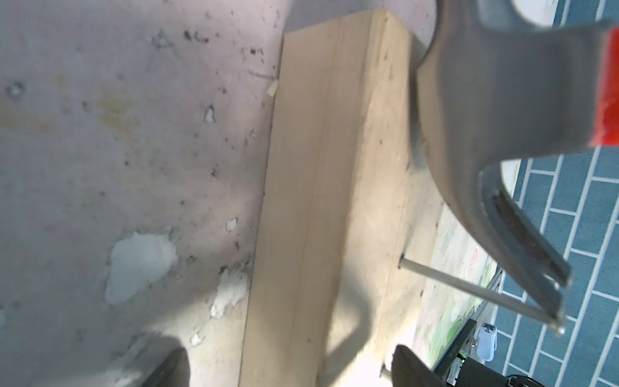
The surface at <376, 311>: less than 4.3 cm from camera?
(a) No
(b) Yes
a
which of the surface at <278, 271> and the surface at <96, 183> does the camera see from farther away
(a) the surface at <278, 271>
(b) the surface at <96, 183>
a
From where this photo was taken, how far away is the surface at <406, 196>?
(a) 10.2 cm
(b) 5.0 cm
a
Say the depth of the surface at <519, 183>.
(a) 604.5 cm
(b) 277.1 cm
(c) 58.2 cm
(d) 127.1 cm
c
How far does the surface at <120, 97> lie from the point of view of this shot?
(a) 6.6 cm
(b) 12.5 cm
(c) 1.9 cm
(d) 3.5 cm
a
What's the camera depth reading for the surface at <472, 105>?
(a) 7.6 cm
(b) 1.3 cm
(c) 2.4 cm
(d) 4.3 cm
a
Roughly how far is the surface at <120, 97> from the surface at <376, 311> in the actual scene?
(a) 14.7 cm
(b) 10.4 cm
b
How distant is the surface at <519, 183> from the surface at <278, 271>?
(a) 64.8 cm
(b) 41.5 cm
a
